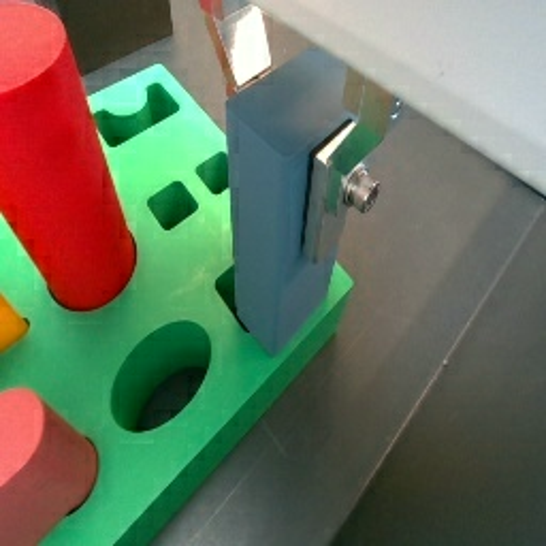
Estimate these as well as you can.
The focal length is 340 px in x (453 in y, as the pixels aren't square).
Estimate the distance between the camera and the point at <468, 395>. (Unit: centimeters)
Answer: 19.3 cm.
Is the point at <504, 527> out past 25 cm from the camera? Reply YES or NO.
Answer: NO.
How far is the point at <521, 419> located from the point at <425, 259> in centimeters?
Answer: 14.9 cm.
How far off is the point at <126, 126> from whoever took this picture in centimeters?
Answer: 27.0 cm.
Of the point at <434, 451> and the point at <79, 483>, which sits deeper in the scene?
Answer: The point at <434, 451>.
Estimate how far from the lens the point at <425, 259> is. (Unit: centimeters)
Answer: 28.4 cm.
